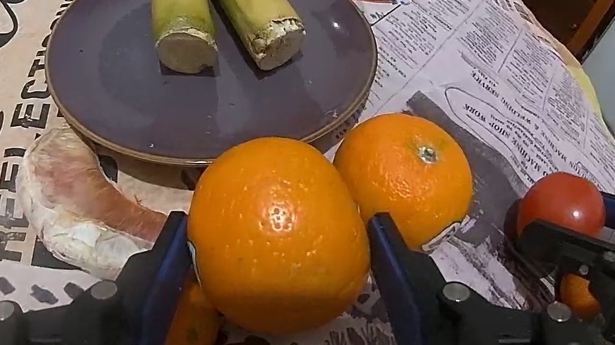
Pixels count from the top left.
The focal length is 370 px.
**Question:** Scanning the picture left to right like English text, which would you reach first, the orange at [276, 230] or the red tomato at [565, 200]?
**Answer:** the orange

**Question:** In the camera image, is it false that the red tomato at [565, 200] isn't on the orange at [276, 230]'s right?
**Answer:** yes

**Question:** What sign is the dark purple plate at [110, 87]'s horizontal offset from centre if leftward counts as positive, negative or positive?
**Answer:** positive

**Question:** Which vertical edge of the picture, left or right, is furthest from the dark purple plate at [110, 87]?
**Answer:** right

